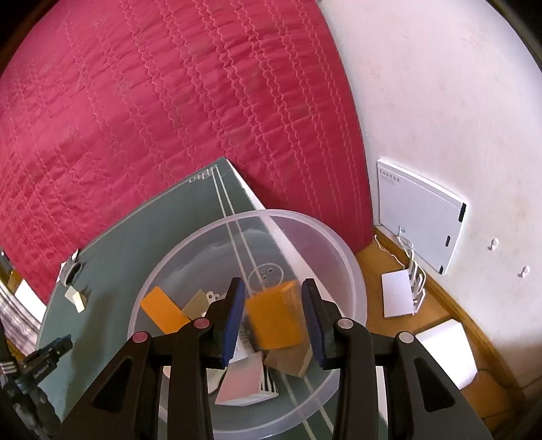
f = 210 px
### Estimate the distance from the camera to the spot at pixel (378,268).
911 mm

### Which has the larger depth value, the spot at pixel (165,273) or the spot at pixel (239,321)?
the spot at pixel (165,273)

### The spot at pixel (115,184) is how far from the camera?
503 mm

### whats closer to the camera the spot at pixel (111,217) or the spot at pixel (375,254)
the spot at pixel (111,217)

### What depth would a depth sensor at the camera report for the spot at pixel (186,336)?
67 mm

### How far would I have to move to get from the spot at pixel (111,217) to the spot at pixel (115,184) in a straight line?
116 mm

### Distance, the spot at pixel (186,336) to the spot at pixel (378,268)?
1017 mm

